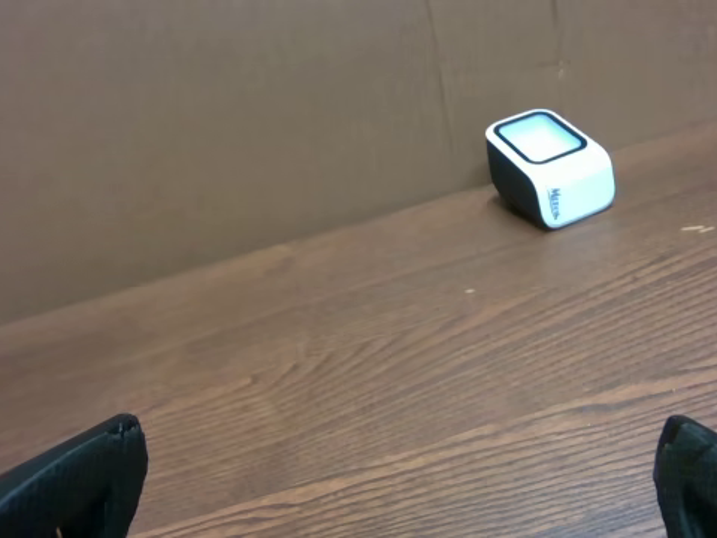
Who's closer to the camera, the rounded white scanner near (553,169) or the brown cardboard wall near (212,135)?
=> the rounded white scanner
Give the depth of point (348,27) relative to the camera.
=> approx. 53.8 centimetres
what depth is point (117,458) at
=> approx. 8.4 centimetres
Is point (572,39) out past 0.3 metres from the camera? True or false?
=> true
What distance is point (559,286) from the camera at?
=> approx. 39.7 centimetres
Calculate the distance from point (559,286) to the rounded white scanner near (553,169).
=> approx. 13.1 centimetres
